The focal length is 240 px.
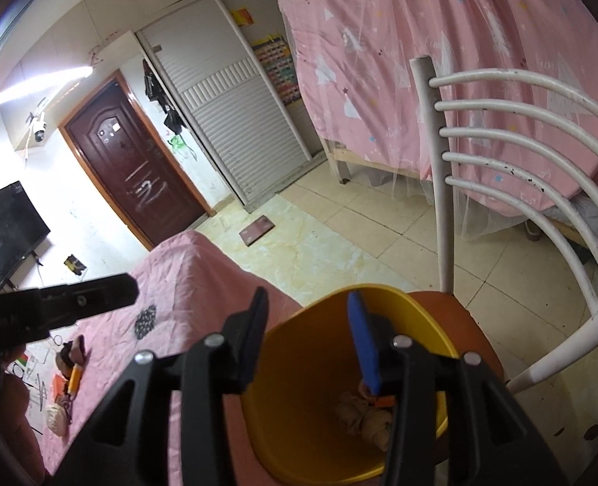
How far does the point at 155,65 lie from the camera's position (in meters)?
1.23

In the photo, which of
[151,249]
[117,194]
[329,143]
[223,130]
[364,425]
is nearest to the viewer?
[364,425]

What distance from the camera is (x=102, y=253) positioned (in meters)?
1.84

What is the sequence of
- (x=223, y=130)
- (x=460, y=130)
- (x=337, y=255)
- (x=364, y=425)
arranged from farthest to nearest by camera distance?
1. (x=223, y=130)
2. (x=337, y=255)
3. (x=364, y=425)
4. (x=460, y=130)

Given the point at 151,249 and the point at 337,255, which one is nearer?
the point at 337,255

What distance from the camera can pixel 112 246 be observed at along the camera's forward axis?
83.26 inches

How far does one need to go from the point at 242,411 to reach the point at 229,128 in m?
1.97

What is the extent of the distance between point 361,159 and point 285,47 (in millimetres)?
1386

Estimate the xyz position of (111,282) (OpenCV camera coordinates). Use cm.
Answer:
(-10.1, 2.2, 10.0)

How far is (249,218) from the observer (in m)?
2.08

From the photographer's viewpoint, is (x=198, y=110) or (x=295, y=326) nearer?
(x=295, y=326)

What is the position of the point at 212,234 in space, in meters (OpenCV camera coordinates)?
(-0.842, -0.082, 2.236)

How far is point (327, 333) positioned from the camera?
0.31m

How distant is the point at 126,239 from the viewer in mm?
2217

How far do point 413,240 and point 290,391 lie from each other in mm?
1014

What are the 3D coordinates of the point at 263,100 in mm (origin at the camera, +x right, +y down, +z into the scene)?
(-309, -1202, 1763)

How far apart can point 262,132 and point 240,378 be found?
6.860ft

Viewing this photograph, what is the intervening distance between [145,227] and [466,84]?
2935 mm

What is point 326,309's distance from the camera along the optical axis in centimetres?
29.2

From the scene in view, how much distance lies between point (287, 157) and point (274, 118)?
38.3 cm

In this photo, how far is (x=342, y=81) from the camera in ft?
3.42

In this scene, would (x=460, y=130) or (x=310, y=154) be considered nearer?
(x=460, y=130)

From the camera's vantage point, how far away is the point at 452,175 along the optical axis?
28.8cm
